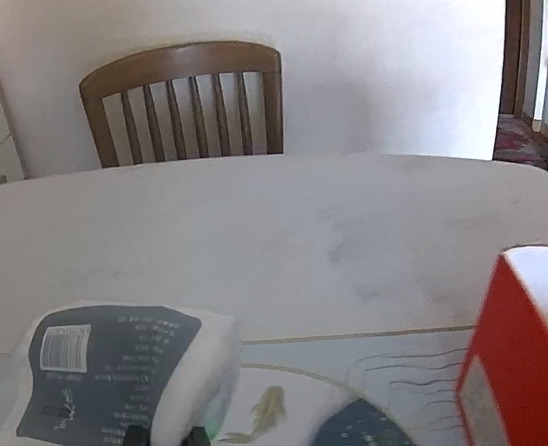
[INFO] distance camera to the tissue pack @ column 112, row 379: 14.3 cm.
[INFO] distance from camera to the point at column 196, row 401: 12.7 cm.
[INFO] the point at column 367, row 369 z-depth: 30.9 cm.
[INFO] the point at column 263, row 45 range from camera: 105.9 cm.
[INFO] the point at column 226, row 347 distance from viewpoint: 14.1 cm.
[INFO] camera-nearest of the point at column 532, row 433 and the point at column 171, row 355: The point at column 171, row 355.
